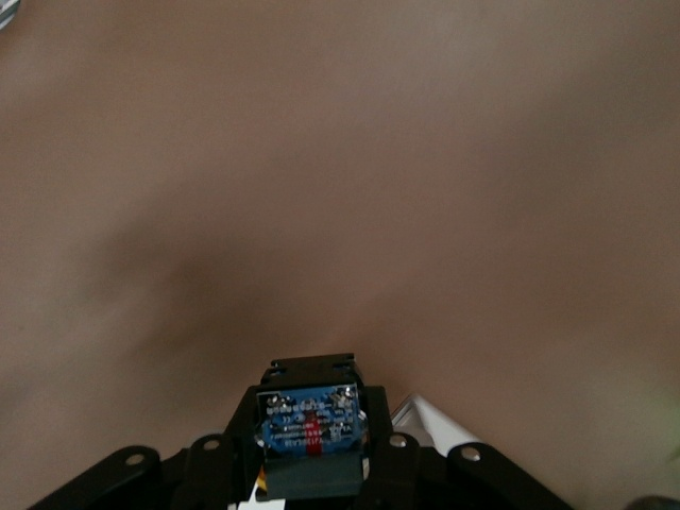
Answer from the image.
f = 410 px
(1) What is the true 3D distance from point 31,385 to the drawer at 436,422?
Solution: Roughly 52.1cm.
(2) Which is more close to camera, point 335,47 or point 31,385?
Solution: Point 335,47.
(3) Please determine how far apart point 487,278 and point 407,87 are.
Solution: Roughly 25.1cm.
